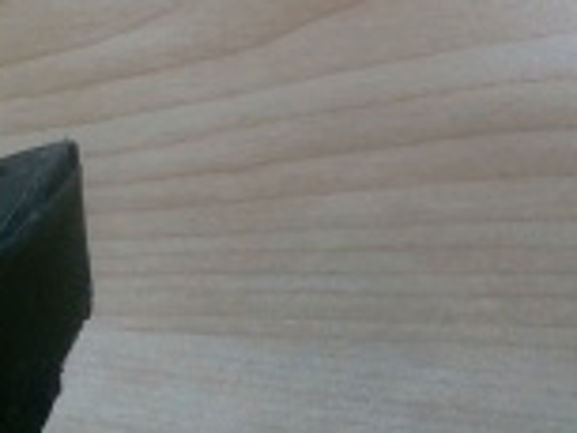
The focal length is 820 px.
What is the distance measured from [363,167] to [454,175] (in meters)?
0.02

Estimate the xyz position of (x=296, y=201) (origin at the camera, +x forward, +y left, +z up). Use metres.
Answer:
(0.144, -0.001, 0.003)

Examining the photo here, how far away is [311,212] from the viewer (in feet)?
0.46

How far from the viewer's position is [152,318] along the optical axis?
137mm

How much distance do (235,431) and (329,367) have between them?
0.02m

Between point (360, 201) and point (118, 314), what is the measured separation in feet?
0.15

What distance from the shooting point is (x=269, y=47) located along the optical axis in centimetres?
16.7

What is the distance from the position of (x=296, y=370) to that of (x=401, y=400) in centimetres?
1.7

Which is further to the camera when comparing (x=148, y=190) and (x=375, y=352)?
(x=148, y=190)

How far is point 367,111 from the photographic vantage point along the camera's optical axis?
15.1cm

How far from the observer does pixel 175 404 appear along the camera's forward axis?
12.8 cm

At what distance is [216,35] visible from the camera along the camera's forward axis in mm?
174

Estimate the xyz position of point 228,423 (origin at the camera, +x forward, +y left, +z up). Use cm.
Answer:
(12.4, 0.9, -3.0)

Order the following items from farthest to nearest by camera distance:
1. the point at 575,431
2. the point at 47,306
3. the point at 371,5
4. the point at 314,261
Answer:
the point at 371,5, the point at 314,261, the point at 575,431, the point at 47,306

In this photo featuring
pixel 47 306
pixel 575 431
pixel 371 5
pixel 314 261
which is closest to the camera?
pixel 47 306

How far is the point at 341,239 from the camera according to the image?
0.449 feet

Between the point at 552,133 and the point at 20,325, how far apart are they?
94 mm

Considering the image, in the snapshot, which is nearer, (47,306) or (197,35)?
(47,306)

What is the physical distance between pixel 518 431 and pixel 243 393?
40 millimetres

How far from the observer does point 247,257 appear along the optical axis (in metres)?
0.14

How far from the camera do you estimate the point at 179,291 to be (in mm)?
139

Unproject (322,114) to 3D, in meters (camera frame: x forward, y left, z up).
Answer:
(0.153, -0.007, 0.019)

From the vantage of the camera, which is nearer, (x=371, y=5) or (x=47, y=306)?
(x=47, y=306)
